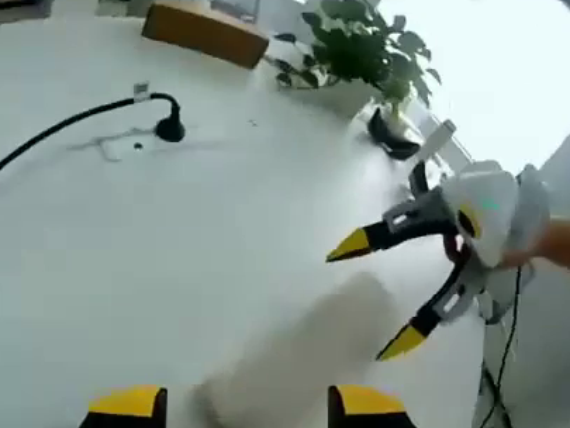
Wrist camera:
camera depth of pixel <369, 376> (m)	0.265
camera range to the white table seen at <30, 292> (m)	0.137
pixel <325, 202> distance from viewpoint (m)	0.438
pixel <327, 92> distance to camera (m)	0.777
